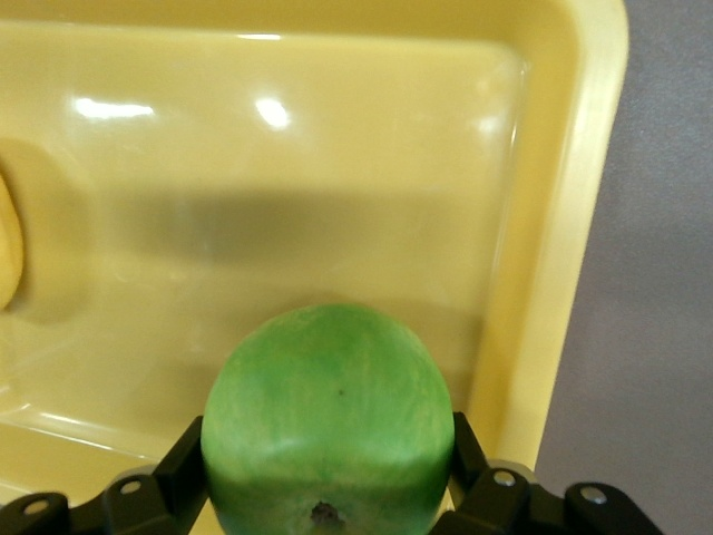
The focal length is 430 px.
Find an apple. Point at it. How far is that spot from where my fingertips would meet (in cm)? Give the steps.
Where the fingertips would meet: at (330, 426), depth ~ 16.4 cm
Apple: at (328, 429), depth ~ 10.3 cm
Forward = object depth - fingertip depth = 10.3 - 16.4 = -6.1 cm
Right of the fingertips ~ 0.3 cm
Down from the fingertips ~ -2.1 cm
Straight-line distance = sqrt(forward**2 + right**2 + down**2) = sqrt((-6.1)**2 + 0.3**2 + (-2.1)**2) = 6.5 cm
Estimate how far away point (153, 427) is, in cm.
22.8
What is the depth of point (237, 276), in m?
0.196
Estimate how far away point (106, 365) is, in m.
0.226
